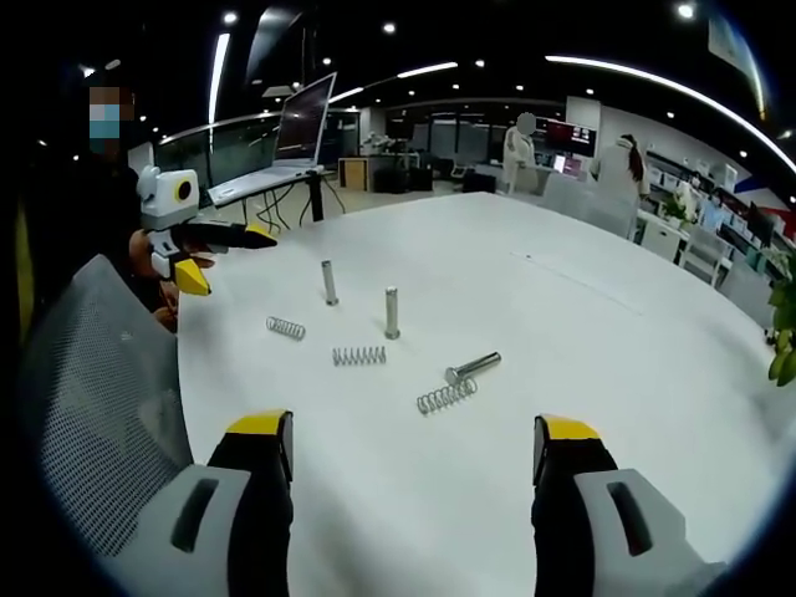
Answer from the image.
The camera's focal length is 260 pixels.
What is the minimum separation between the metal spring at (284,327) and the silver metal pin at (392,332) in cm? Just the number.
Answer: 9.5
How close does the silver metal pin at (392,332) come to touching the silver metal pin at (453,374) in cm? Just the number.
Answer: 7.1
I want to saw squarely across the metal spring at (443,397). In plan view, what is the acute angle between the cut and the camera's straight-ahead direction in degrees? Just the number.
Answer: 21
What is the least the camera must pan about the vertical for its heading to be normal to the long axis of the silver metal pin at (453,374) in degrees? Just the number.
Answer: 22
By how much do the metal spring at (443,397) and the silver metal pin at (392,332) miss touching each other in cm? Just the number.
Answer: 7.9
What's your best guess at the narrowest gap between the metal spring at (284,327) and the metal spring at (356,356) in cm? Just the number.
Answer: 5.0
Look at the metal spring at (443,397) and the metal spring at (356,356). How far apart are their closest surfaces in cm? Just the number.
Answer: 5.6
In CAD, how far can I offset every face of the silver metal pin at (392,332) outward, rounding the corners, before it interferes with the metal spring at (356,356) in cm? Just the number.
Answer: 1.7
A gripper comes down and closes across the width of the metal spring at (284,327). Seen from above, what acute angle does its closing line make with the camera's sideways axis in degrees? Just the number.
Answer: 71
